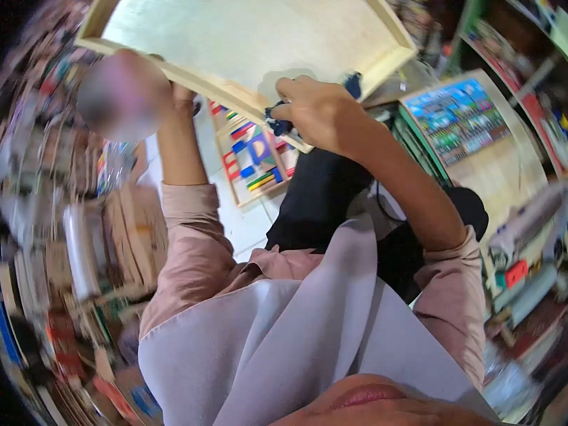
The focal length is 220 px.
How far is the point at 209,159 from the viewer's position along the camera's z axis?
3.397ft

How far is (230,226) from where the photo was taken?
3.149 feet

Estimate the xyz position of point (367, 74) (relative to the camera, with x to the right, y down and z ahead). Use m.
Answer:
(0.112, -0.194, 0.242)

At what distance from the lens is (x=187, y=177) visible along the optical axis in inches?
11.18

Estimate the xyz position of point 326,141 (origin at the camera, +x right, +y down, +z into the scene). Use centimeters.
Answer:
(4.3, -7.4, 21.5)

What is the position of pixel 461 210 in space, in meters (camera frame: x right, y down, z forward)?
(0.391, -0.008, 0.367)

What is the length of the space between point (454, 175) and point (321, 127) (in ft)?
1.409

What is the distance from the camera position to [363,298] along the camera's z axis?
20.3cm

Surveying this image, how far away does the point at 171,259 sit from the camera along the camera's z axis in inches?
9.71

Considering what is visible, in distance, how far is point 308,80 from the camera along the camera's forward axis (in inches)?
8.64

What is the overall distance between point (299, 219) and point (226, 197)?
0.597 meters

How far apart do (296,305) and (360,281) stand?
0.269 feet

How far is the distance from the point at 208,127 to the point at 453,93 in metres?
1.054

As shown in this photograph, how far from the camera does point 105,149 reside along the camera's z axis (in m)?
1.166

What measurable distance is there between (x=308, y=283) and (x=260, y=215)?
70.8cm

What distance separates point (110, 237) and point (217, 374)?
4.409ft

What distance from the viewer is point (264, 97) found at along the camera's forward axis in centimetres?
27.2

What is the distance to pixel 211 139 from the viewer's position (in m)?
1.008
